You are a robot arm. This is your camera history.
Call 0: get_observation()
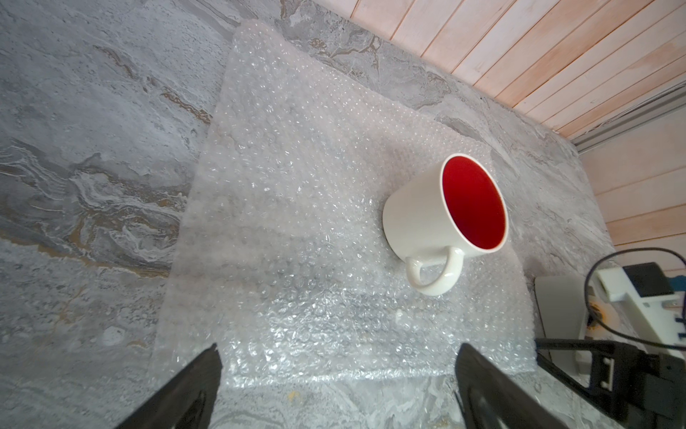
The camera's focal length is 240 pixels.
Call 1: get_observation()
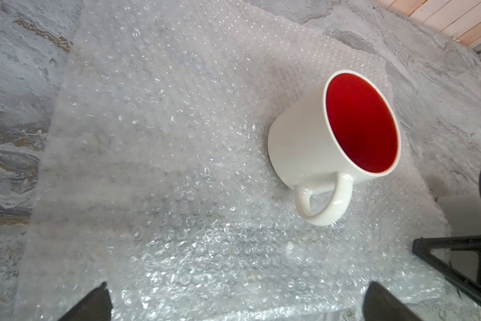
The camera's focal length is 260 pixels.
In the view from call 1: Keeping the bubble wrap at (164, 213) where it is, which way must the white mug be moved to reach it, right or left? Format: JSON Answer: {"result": "left"}
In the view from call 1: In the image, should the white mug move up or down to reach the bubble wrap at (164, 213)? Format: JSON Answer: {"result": "down"}
